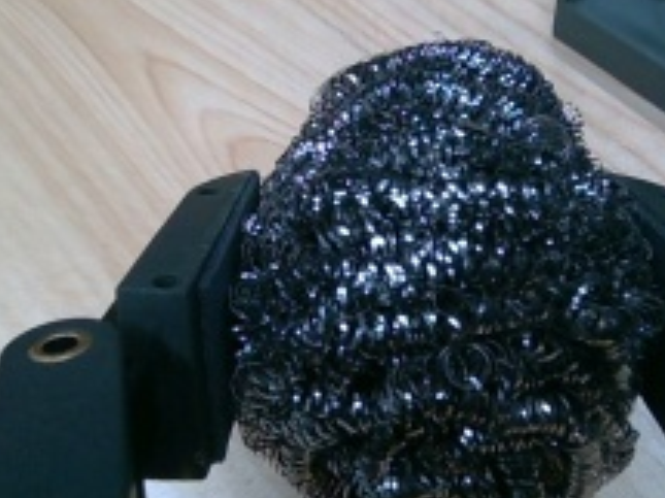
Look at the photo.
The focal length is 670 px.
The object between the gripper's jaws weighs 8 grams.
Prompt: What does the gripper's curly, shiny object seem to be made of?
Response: Thin coiled metal strands

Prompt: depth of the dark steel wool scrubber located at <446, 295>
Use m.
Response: about 0.069 m

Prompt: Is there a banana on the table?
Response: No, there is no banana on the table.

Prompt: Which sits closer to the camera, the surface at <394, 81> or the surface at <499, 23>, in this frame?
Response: the surface at <394, 81>

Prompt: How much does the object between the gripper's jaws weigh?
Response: It weighs 8 grams.

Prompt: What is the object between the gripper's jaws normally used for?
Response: It is normally used for scrubbing stuck-on dirt off pots and pans.

